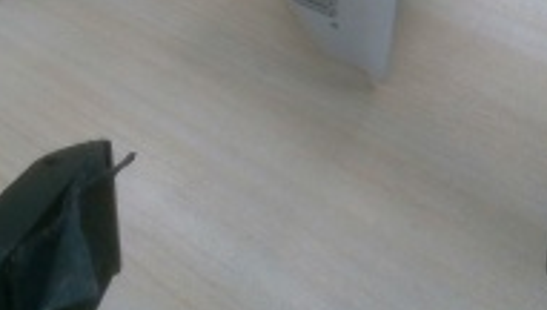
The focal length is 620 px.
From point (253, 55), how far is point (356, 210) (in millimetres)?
61

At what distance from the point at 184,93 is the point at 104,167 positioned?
0.092m

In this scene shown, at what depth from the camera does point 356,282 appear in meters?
0.148

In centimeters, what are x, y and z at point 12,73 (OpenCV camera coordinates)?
(-8.0, -2.5, 19.0)

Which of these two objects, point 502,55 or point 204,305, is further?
point 502,55

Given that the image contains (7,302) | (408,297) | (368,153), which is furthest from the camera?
(368,153)

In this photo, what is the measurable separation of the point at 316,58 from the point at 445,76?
0.126 feet

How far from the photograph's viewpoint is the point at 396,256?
0.151 meters

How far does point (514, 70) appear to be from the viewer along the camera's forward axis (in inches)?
7.18

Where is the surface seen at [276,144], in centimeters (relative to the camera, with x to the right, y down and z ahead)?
(0.1, -0.3, 17.1)

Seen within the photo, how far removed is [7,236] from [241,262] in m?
0.088

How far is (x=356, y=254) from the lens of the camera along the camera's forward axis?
0.499ft

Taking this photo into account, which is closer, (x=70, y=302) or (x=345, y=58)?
(x=70, y=302)

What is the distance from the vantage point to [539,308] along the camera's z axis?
0.467ft

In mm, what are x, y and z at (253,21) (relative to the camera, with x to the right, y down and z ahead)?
(-6, -43, 198)

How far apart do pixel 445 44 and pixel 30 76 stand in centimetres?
12.7

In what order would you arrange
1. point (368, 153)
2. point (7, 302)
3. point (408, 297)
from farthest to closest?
1. point (368, 153)
2. point (408, 297)
3. point (7, 302)

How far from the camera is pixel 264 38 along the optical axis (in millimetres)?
194

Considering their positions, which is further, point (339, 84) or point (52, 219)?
point (339, 84)

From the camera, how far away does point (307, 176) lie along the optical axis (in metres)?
0.165

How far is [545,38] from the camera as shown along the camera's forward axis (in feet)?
0.618

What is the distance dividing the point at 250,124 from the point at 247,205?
0.026 metres

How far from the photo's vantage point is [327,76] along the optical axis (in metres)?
0.184
